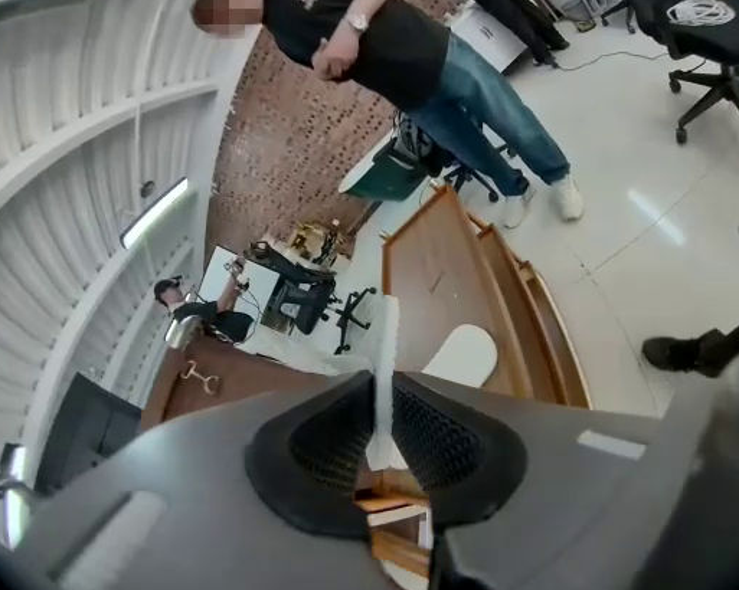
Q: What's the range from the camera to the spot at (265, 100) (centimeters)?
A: 196.2 cm
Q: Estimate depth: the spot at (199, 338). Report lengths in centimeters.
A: 36.1 cm
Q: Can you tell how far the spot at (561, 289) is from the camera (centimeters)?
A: 73.1 cm
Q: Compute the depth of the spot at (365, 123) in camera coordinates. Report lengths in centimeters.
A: 216.6 cm
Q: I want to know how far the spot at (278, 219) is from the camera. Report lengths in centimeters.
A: 345.0 cm
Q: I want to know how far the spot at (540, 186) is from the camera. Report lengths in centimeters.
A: 90.6 cm
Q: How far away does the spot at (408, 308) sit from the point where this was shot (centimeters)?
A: 50.1 cm
